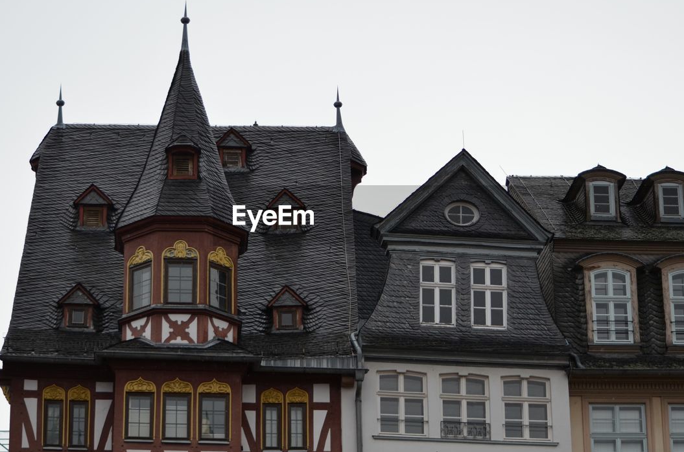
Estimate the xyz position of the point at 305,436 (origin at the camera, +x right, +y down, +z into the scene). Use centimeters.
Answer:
(-95, 551, 4478)

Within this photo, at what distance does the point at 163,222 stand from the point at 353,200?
20110 millimetres

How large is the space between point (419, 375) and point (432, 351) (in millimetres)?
769

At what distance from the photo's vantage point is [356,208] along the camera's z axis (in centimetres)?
6400

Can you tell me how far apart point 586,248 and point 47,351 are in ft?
50.8

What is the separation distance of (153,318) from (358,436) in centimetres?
615

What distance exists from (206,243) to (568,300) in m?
10.4

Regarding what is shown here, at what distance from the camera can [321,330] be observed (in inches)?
1817

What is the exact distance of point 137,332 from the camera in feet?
146

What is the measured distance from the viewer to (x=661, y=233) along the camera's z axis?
162ft

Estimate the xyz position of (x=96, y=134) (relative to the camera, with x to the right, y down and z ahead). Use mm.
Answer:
(-7658, -2859, 53368)

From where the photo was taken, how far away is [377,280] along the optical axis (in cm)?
4814

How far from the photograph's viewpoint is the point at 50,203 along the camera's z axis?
1979 inches

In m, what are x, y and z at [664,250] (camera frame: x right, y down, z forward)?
(9.23, 0.71, 49.00)

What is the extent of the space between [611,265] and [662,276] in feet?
4.85

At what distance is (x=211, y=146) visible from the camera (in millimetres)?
48414

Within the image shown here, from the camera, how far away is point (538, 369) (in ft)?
152

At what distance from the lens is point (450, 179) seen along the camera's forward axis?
48.3 metres
